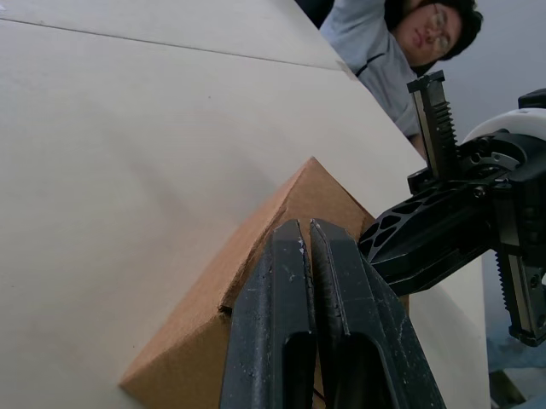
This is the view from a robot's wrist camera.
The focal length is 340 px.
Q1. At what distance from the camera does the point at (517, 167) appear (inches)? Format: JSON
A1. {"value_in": 5.1}

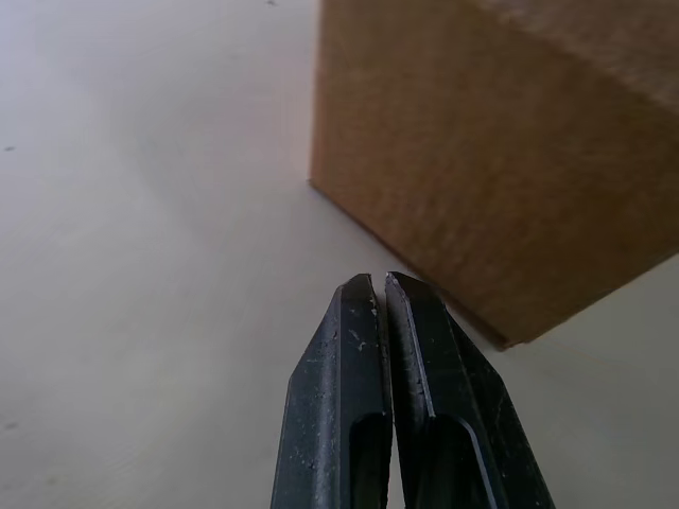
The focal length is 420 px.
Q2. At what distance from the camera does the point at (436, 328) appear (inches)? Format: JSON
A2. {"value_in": 2.8}

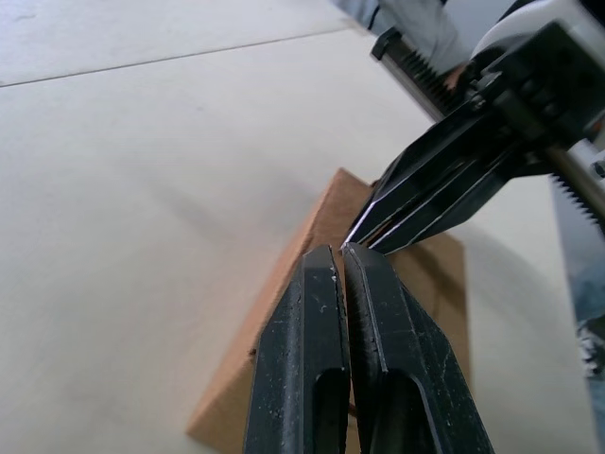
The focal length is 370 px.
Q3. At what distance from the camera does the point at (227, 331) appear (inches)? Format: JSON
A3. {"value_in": 6.2}

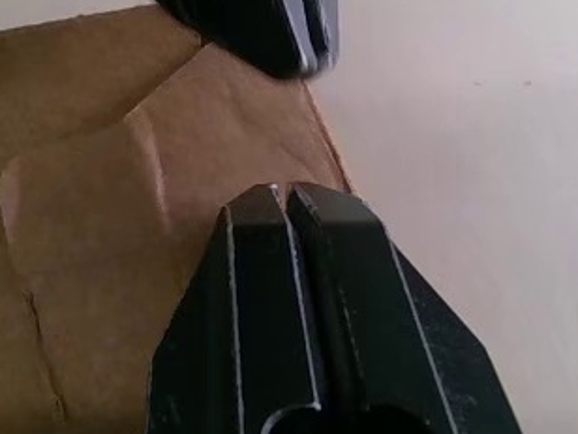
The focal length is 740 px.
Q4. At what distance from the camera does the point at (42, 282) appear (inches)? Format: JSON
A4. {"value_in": 3.8}

